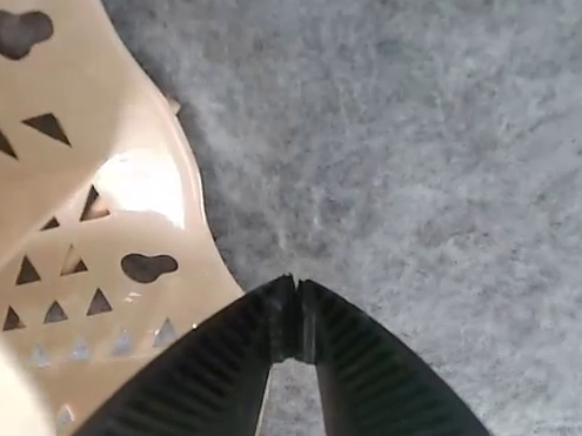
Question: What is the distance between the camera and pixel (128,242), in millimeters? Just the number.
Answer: 146

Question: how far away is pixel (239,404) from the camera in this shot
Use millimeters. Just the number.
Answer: 97

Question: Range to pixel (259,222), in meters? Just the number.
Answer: 0.152

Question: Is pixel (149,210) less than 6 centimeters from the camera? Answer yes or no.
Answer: No.

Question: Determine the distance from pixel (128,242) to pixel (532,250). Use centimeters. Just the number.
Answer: 11.0

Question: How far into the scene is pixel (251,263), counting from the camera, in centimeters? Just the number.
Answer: 16.0

